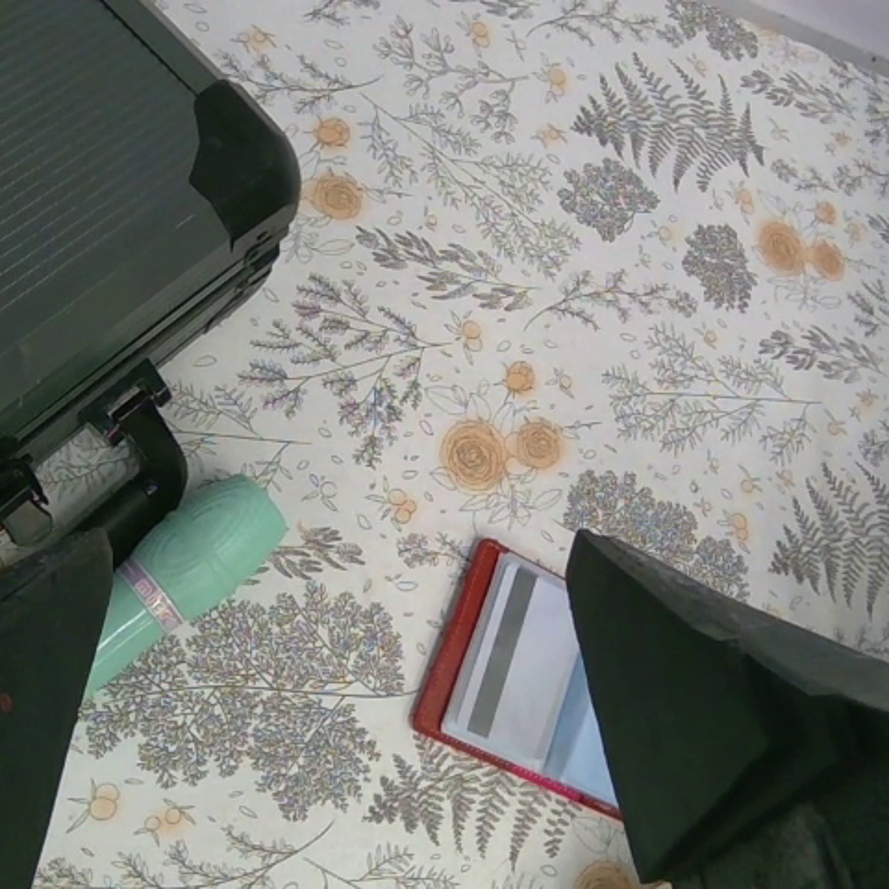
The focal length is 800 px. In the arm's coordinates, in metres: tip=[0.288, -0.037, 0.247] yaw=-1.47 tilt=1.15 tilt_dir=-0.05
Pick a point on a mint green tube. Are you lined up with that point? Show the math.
Mint green tube: pixel (202, 550)
Going straight down, the gripper lands at: (196, 612)
Gap right in the image ~ 0.000 m
Gap up in the image ~ 0.025 m
Image right, in the arm's axes = (cos(yaw), sin(yaw)) = (cos(-1.47), sin(-1.47)) = (0.101, -0.995)
Image up, in the arm's axes = (-sin(yaw), cos(yaw)) = (0.995, 0.101)
Move = gap right * image right + gap up * image up = 0.000 * (0.101, -0.995) + 0.025 * (0.995, 0.101) = (0.025, 0.003) m
Goal = tip + move = (0.288, -0.037) + (0.025, 0.003) = (0.313, -0.034) m
Length of the move = sqrt(0.025**2 + 0.003**2) = 0.025 m
Lined up (within 0.02 m)? 0.025 >= 0.02, so no
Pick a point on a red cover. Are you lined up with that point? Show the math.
Red cover: pixel (441, 676)
Going straight down, the gripper lands at: (196, 612)
Gap right in the image ~ 0.124 m
Gap up in the image ~ -0.028 m
Image right, in the arm's axes = (cos(yaw), sin(yaw)) = (cos(-1.47), sin(-1.47)) = (0.101, -0.995)
Image up, in the arm's axes = (-sin(yaw), cos(yaw)) = (0.995, 0.101)
Move = gap right * image right + gap up * image up = 0.124 * (0.101, -0.995) + (-0.028) * (0.995, 0.101) = (-0.015, -0.126) m
Goal = tip + move = (0.288, -0.037) + (-0.015, -0.126) = (0.273, -0.163) m
Length of the move = sqrt((-0.015)**2 + (-0.126)**2) = 0.127 m
Lined up (within 0.02 m)? 0.127 >= 0.02, so no
